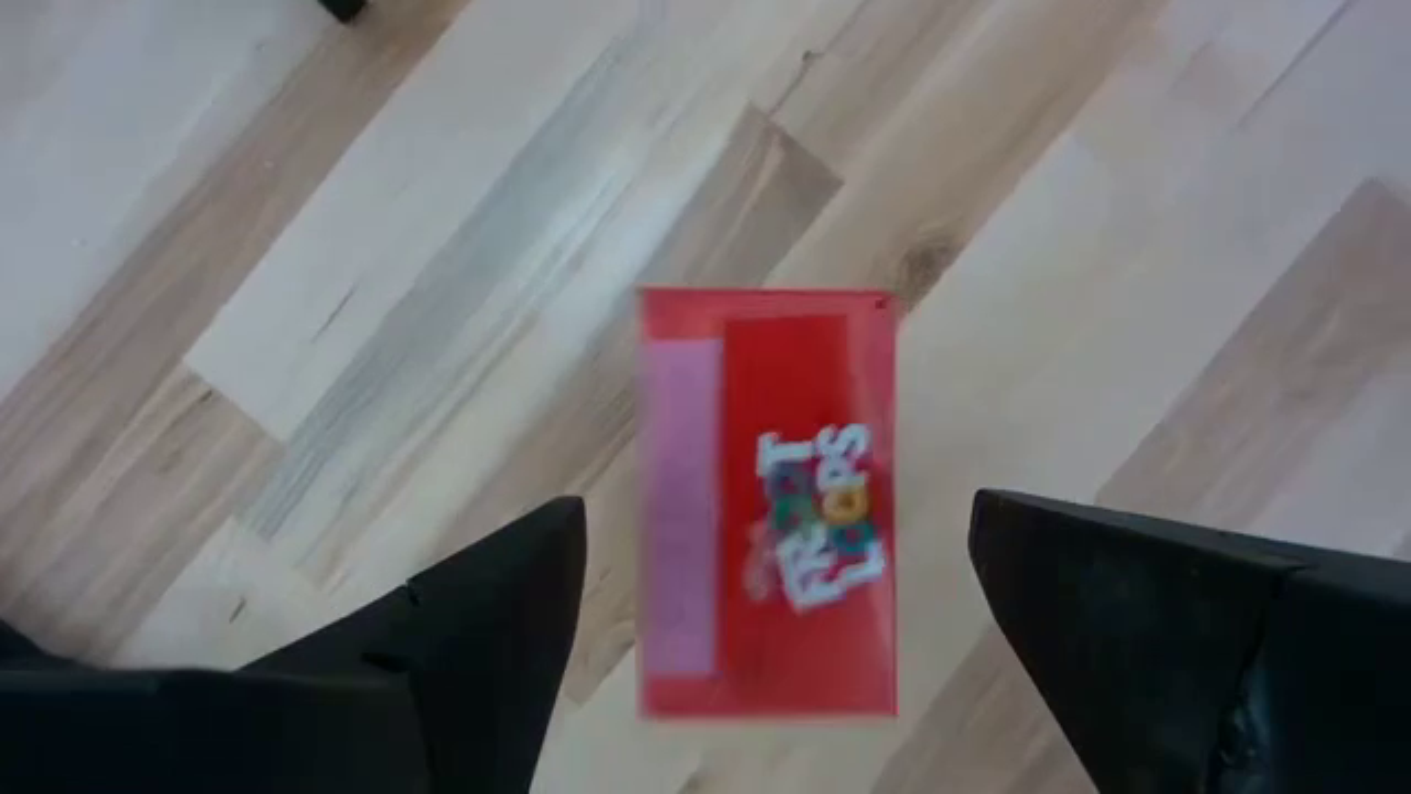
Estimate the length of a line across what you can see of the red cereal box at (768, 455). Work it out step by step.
True span ≈ 6.9 cm
Opposite edges: (768, 292), (768, 715)
Span in pixels = 715 − 292 = 423 px
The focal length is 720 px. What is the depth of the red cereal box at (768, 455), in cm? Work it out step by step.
Distance from the camera = focal length × true span / span in pixels = 720 × 6.9 / 423 = 11.7 cm
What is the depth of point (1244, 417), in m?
0.246
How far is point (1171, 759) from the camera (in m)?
0.068
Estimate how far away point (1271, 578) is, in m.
0.064
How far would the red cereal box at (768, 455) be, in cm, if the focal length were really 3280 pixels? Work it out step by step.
Distance from the camera = focal length × true span / span in pixels = 3280 × 6.9 / 423 = 53.5 cm
